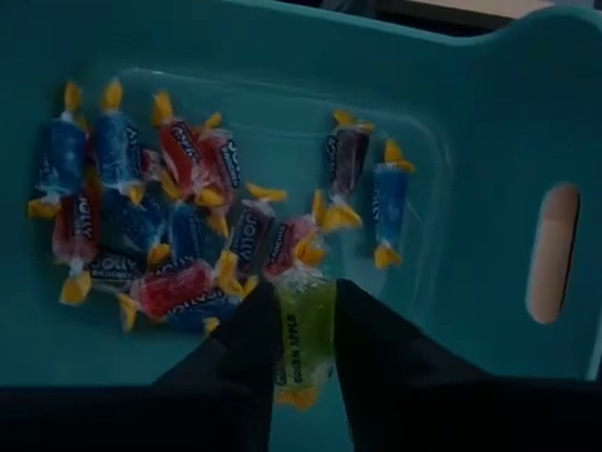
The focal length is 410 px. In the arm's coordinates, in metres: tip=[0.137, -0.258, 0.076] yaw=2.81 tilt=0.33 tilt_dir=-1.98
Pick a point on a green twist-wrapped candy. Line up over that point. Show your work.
Green twist-wrapped candy: pixel (304, 338)
Spot straight below the gripper: (294, 297)
Gap right in the picture ≈ 0.000 m
Gap up in the picture ≈ -0.007 m
Picture right, in the arm's axes = (cos(yaw), sin(yaw)) = (cos(2.81), sin(2.81)) = (-0.946, 0.326)
Picture up, in the arm's axes = (-sin(yaw), cos(yaw)) = (-0.326, -0.946)
Move = gap right · picture right + gap up · picture up = 0.000 · (-0.946, 0.326) + (-0.007) · (-0.326, -0.946) = (0.002, 0.007) m
Goal = tip + move = (0.137, -0.258) + (0.002, 0.007) = (0.139, -0.251) m
Distance to move = √(0.002² + 0.007²) = 0.007 m
Lined up already (within 0.02 m)? 0.007 < 0.02, so yes
